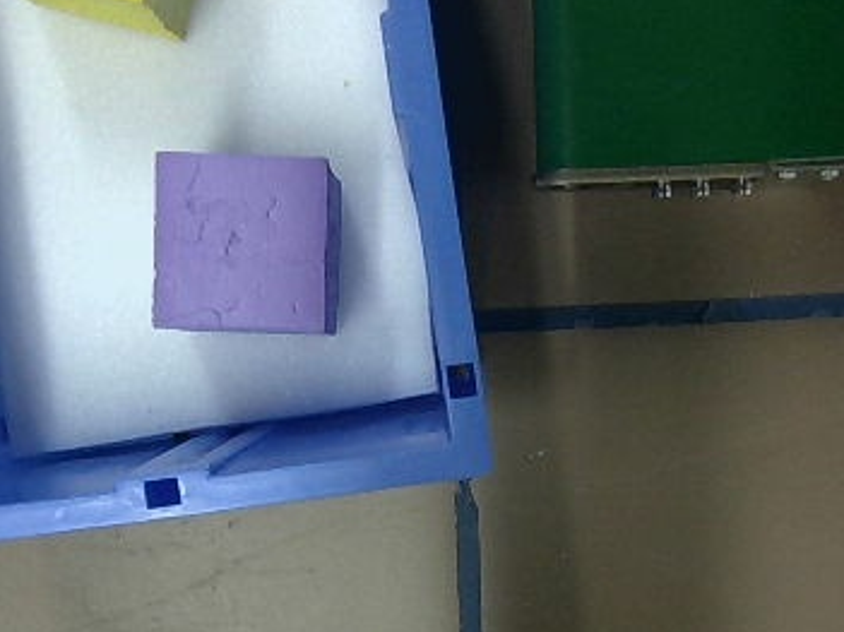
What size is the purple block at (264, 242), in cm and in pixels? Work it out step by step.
Physical size ≈ 6.1 cm
Edge pixels: (157, 240), (337, 245)
Apparent size = sqrt((337 - 157)^2 + (245 - 240)^2) = 180 px
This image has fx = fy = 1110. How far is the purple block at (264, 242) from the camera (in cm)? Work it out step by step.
Depth = focal length * physical size / apparent size = 1110 * 6.1 / 180 = 37.6 cm
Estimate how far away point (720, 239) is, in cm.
46.3
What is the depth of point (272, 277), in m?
0.377
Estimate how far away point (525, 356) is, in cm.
47.1
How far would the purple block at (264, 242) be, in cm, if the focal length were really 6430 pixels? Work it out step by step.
Depth = focal length * physical size / apparent size = 6430 * 6.1 / 180 = 217.9 cm
